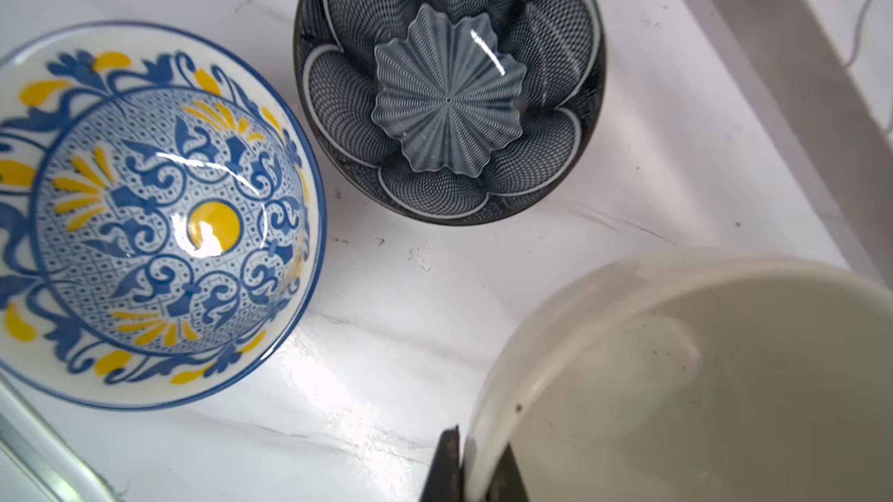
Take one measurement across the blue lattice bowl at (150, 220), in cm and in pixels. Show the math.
Actual size ~ 12.3 cm
Edge pixels: (148, 25), (148, 407)
Size in the image = 407 - 25 = 382 px
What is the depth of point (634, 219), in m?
0.20
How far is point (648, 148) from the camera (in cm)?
20.4
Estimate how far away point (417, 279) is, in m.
0.19
